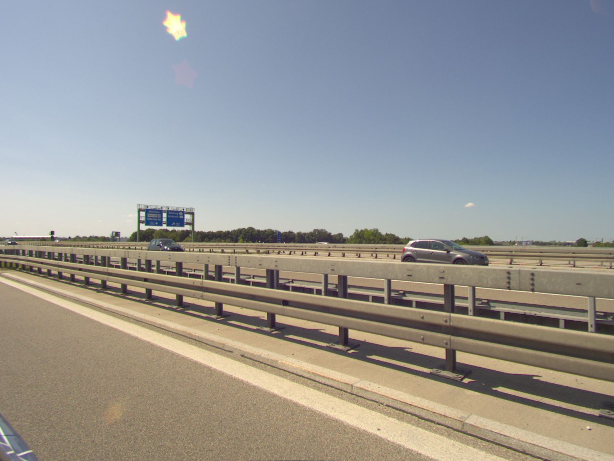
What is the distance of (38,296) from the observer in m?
9.80

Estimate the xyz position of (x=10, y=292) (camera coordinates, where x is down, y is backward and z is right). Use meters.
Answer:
(1.71, -10.71, -8.46)

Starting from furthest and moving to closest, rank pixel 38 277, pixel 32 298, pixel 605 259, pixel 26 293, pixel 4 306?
pixel 605 259, pixel 38 277, pixel 26 293, pixel 32 298, pixel 4 306

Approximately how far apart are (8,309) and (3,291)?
3804mm

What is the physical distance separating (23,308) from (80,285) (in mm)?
3513

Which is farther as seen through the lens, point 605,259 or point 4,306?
point 605,259

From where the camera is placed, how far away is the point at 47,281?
41.6 ft

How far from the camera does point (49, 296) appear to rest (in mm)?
9675

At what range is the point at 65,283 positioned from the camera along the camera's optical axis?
12.1 meters

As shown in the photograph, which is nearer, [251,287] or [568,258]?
[251,287]

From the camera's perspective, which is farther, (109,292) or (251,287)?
(109,292)

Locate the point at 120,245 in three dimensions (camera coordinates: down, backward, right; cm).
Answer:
(222, -5885, -2908)

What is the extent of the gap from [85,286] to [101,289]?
1329 millimetres

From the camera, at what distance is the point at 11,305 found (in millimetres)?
8444

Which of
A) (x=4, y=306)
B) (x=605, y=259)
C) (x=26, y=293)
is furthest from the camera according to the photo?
(x=605, y=259)

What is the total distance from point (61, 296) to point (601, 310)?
10845 millimetres

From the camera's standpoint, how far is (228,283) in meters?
9.45

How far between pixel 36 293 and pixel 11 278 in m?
5.32

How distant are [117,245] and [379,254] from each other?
5199 centimetres

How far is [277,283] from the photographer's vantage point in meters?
8.02

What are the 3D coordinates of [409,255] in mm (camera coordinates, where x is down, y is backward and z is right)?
(1185, -18772, 4984)

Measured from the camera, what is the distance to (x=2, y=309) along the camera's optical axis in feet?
25.9

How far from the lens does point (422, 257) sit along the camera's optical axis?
1865cm
